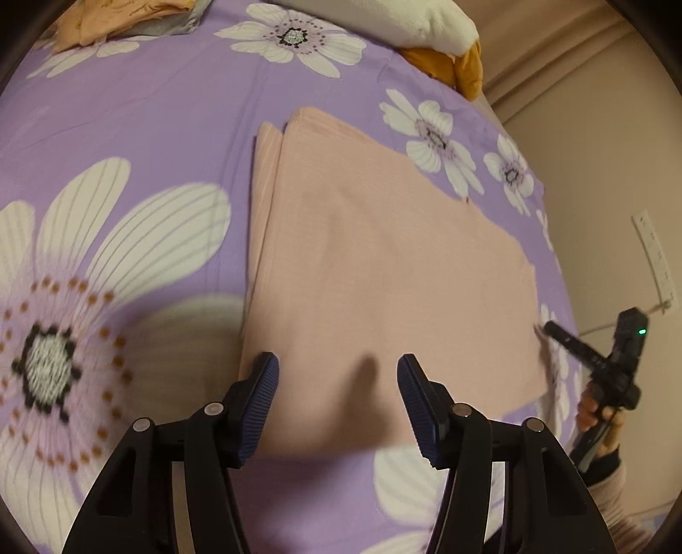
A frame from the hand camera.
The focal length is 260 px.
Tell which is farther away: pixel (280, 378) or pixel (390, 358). Pixel (390, 358)
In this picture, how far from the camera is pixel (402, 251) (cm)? About 18.1 cm
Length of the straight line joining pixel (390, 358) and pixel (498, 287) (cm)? About 18.4 cm
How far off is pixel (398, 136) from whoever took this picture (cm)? About 25.8 cm
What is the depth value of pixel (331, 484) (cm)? About 10.1 cm
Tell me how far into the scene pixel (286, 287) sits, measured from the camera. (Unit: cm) About 12.7 cm
